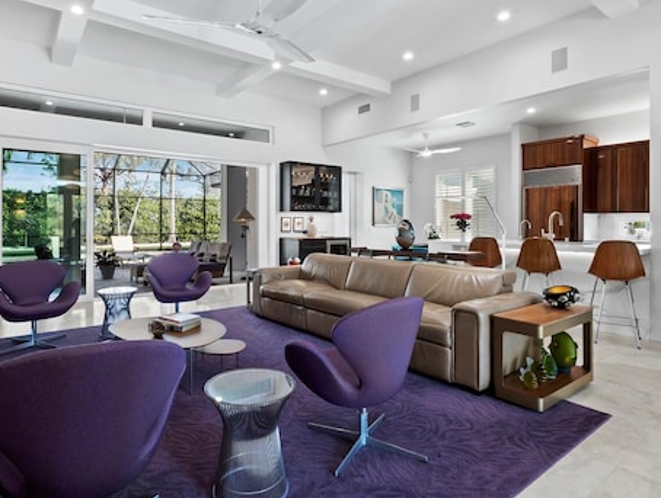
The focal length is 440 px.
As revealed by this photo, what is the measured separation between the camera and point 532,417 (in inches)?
117

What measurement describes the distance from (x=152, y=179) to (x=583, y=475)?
1155 cm

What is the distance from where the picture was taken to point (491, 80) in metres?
6.10

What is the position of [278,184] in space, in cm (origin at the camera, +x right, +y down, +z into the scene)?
(-107, -131, 862)

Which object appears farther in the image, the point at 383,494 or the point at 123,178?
the point at 123,178

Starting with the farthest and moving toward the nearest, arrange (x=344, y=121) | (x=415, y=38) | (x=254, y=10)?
(x=344, y=121), (x=415, y=38), (x=254, y=10)

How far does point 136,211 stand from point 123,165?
1309 millimetres

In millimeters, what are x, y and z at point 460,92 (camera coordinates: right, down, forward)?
(1899, -2331, 6514)

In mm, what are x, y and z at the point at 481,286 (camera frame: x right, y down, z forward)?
(1290, 310, 3965)

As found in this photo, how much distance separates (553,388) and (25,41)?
281 inches

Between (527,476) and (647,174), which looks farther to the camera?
(647,174)

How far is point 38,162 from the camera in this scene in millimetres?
5869

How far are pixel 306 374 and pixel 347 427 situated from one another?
0.69 m

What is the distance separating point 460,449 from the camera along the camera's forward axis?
8.38 feet

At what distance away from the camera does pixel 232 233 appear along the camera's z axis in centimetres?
1088

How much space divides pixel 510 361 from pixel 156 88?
6393mm

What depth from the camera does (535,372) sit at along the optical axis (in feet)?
10.8

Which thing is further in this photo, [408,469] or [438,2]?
[438,2]

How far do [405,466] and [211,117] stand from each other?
21.8 feet

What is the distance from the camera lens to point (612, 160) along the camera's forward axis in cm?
738

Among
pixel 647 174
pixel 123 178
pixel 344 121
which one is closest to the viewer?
pixel 647 174

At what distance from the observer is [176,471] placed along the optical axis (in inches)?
87.7

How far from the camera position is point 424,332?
352cm
